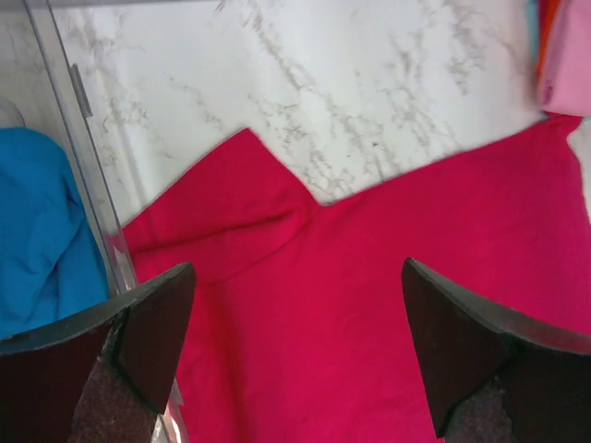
Which is farther away in this picture, the surface at <496, 29> or the surface at <314, 368>? Answer: The farther one is the surface at <496, 29>.
What distance is the surface at <40, 411> from the camera at? Answer: About 6.2 cm from the camera.
Find the distance between the surface at <305, 315> and the camera. Answer: It's 38.8 cm away.
Give me the direct distance from the surface at <496, 29> to the surface at <314, 368>. Answer: They're about 49.3 cm apart.
The surface at <220, 135> is how far from the camera? Answer: That's 36.1 cm.
depth from camera for the surface at <302, 390> Answer: Depth: 39.0 cm.
